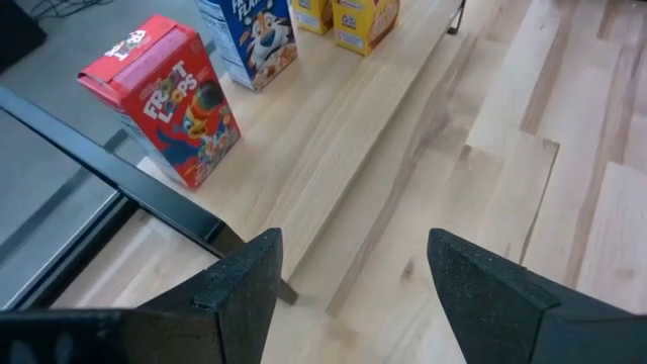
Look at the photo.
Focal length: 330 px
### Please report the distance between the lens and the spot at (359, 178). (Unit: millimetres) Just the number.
342

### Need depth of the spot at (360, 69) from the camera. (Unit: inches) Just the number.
14.1

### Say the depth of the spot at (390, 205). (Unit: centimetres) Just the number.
32.4

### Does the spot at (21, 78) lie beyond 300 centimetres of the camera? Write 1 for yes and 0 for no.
0

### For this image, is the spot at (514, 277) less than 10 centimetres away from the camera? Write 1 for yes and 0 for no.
1

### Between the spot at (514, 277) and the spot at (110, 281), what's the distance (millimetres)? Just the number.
355

